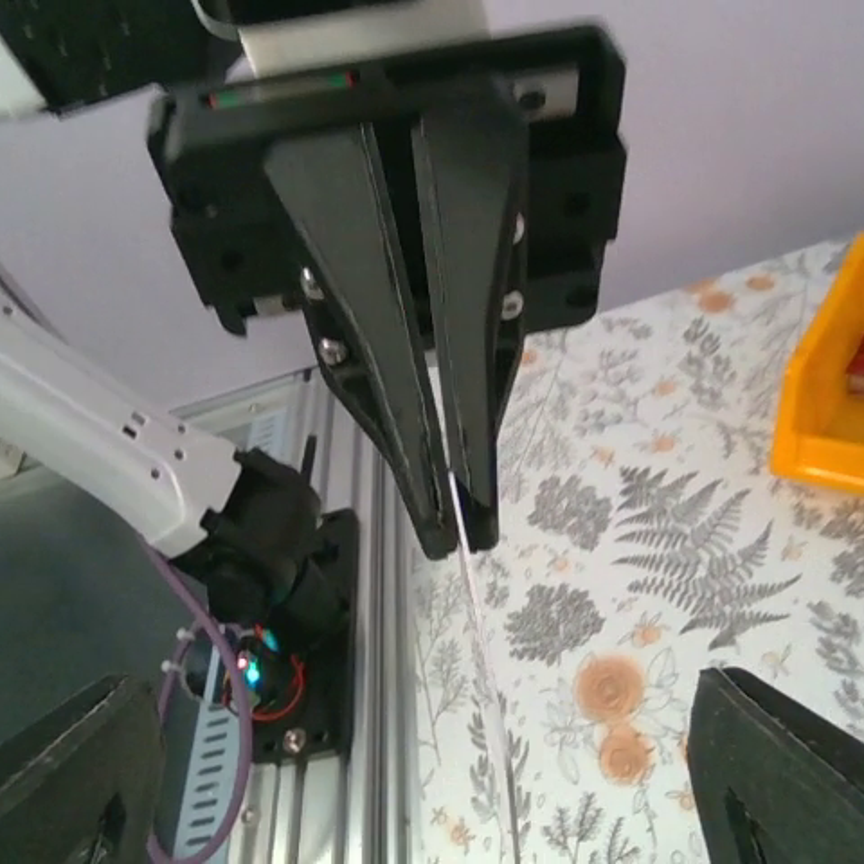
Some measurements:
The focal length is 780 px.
Seen from the wrist camera, the orange bin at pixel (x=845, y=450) is offset from the fingertips by 242 mm right.
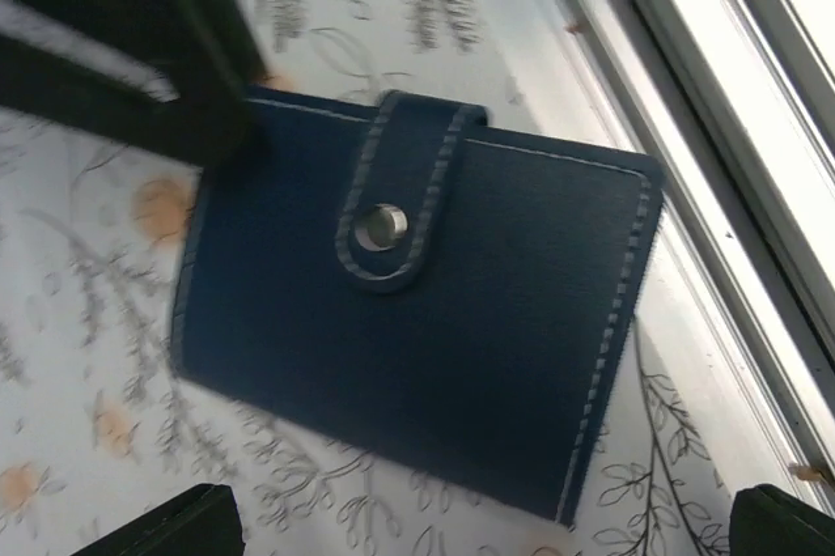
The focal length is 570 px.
Seen from the wrist camera, the card holder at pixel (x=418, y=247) is offset from the fingertips by 14 mm left.
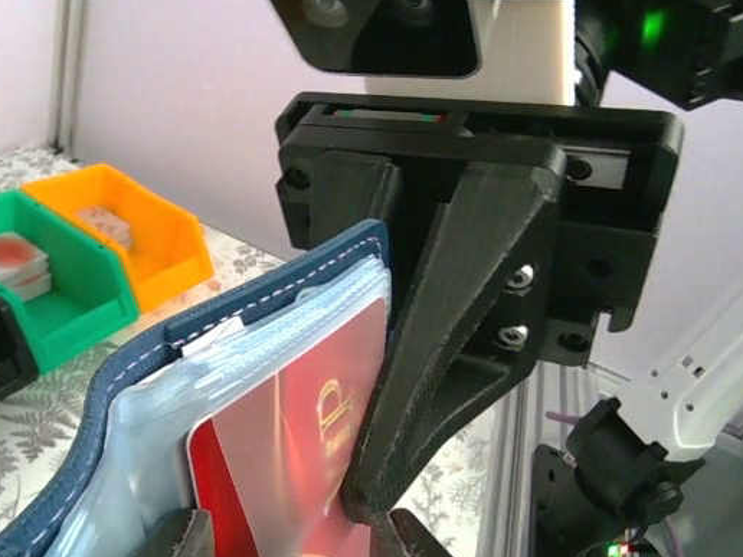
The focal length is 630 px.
Seen from the wrist camera, the red credit card is offset from the fingertips by 3 mm left.
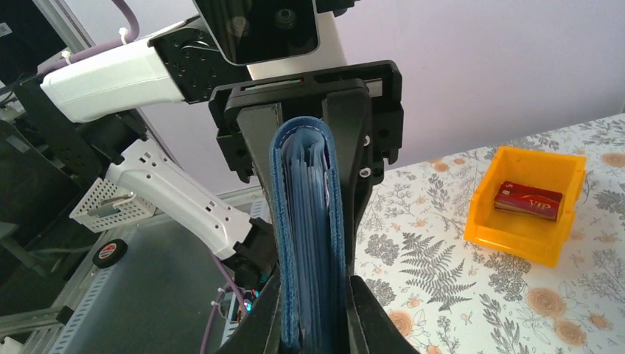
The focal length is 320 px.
Seen from the wrist camera, the card holder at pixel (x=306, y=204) is offset from the fingertips by 4 mm left.
